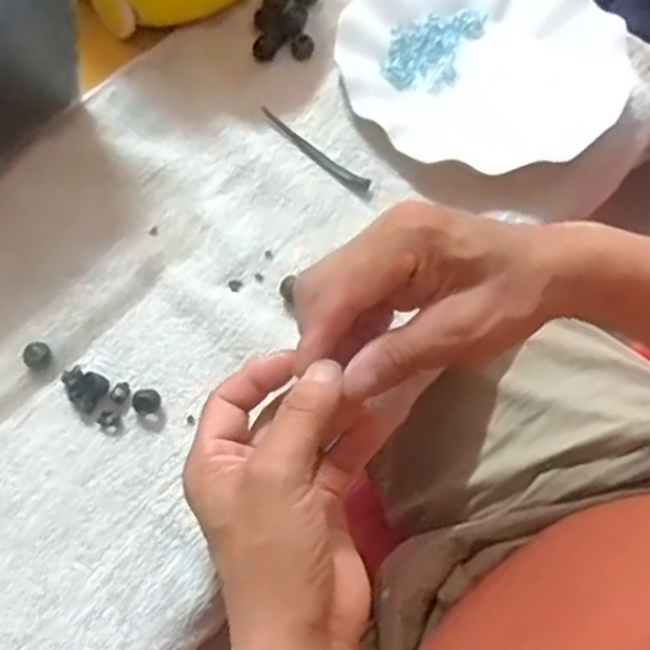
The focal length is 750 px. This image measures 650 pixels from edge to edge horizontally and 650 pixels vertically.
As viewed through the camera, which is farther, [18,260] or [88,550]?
[18,260]

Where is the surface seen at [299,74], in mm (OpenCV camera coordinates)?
(-19, -168, 532)

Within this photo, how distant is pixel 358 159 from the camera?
0.50 metres

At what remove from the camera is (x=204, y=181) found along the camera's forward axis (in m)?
0.48

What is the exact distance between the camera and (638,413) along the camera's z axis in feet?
1.58

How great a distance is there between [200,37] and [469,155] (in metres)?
0.21

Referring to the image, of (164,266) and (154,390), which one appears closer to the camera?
(154,390)

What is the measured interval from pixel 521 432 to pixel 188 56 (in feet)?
1.10

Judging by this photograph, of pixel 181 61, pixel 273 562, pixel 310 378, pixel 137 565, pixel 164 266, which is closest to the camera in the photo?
pixel 273 562

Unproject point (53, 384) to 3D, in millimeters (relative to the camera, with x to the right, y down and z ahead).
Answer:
(-153, 33, 406)

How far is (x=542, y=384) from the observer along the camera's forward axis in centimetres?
48.9

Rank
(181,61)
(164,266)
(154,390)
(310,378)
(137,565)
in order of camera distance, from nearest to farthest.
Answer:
(310,378)
(137,565)
(154,390)
(164,266)
(181,61)

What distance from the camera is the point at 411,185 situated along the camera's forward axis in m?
0.48

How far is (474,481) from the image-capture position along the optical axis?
18.89 inches

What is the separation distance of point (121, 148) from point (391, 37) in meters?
0.20

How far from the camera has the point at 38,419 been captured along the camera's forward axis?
397 millimetres

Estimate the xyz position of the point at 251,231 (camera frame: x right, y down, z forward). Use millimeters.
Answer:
(-46, -56, 466)

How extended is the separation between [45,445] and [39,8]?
0.24 metres

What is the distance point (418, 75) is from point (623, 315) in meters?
0.24

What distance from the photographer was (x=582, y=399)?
19.14 inches

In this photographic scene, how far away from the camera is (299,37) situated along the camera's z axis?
0.53 m

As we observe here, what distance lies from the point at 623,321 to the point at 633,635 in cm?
14.8
